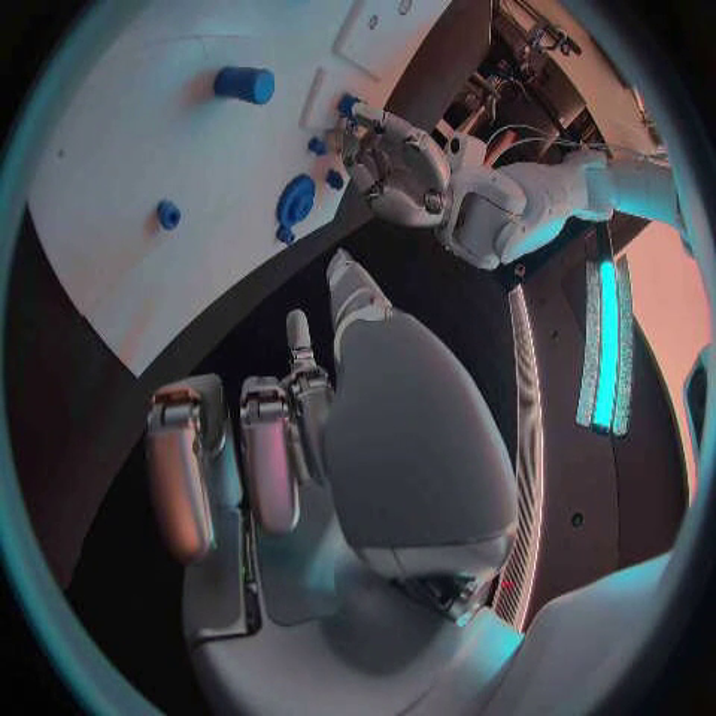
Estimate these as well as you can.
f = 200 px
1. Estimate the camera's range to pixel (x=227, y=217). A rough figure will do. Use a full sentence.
From the viewpoint of this photo, pixel (x=227, y=217) is 154 millimetres away.
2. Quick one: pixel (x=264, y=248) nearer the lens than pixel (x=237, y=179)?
no
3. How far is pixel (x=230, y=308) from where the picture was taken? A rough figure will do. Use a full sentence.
The z-distance from the camera to pixel (x=230, y=308) is 272 millimetres.
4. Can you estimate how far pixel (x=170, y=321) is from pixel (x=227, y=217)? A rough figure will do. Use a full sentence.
The distance from pixel (x=227, y=217) to pixel (x=170, y=321) is 106 millimetres.
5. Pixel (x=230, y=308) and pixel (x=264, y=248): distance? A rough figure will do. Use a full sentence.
The real-world distance between pixel (x=230, y=308) and pixel (x=264, y=248) is approximately 91 millimetres.
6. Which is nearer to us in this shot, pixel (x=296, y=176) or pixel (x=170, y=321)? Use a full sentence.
Between pixel (x=170, y=321) and pixel (x=296, y=176), the nearer to the camera turns out to be pixel (x=170, y=321).
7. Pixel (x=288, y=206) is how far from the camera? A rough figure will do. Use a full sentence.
Measured from the camera, pixel (x=288, y=206) is 214 millimetres away.
